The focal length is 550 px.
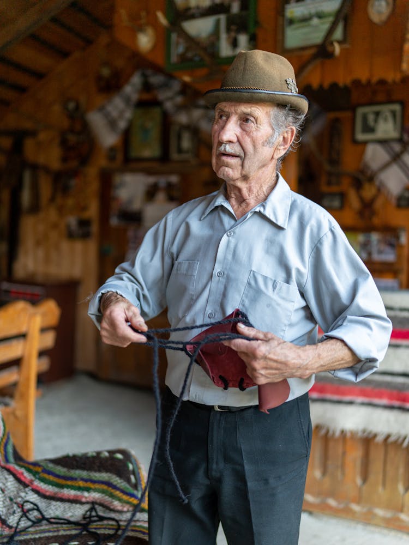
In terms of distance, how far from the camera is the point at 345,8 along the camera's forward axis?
7.43ft

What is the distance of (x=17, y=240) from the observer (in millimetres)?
5355

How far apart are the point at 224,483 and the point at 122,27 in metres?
2.47

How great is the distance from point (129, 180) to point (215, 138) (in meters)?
3.58

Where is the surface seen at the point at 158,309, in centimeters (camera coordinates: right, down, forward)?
(-13, 10, 150)

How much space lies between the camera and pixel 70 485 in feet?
6.34

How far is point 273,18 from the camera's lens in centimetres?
259

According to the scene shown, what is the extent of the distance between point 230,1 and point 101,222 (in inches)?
106

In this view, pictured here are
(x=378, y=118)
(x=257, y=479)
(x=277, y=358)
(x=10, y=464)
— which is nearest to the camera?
(x=277, y=358)

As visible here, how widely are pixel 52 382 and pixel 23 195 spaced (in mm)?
1782

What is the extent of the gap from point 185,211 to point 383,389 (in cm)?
147

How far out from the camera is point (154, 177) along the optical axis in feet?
15.3

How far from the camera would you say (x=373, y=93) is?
13.6 ft

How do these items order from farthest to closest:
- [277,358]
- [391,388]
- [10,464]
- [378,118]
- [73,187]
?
[73,187]
[378,118]
[391,388]
[10,464]
[277,358]

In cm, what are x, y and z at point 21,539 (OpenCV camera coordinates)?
(-56, 81, 167)

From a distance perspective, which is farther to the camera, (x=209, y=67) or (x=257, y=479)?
(x=209, y=67)

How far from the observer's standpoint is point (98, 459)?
2.03 meters

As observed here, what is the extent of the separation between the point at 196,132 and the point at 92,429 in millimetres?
2382

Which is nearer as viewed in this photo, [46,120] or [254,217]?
[254,217]

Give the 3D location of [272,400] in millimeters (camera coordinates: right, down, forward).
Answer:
(147, 274, 1182)

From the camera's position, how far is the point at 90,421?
391 centimetres

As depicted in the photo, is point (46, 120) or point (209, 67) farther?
point (46, 120)

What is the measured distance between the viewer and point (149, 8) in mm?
2742
